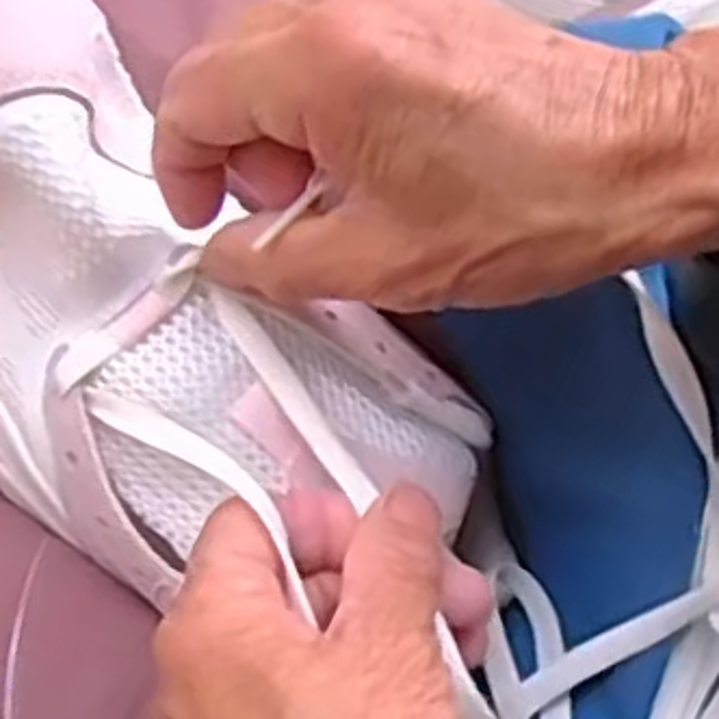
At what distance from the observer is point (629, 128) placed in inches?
10.18

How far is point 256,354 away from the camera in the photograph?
12.55 inches

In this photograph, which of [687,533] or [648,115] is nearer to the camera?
[648,115]

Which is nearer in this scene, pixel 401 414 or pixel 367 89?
pixel 367 89

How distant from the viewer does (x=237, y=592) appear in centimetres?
26.5

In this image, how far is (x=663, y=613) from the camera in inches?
13.41

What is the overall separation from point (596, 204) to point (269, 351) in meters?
0.098

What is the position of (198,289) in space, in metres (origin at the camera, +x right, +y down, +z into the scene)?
(-0.042, -0.018, 0.322)

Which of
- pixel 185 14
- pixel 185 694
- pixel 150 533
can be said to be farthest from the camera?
pixel 185 14

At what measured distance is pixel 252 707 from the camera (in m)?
0.240

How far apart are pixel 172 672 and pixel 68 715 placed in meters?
0.055

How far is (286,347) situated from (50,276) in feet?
0.207

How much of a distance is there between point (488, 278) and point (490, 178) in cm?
2.3

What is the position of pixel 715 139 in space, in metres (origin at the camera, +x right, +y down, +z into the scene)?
(0.071, -0.043, 0.257)

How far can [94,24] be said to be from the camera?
1.052 ft

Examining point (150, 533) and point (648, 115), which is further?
point (150, 533)

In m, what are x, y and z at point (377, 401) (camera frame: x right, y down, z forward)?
(0.005, 0.011, 0.334)

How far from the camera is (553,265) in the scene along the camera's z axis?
26.6 cm

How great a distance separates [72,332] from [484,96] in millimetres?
123

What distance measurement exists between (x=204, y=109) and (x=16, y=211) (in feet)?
0.218

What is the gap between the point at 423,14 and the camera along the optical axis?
0.267m

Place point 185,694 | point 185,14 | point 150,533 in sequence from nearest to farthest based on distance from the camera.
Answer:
point 185,694 < point 150,533 < point 185,14

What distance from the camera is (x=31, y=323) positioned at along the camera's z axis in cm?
32.7
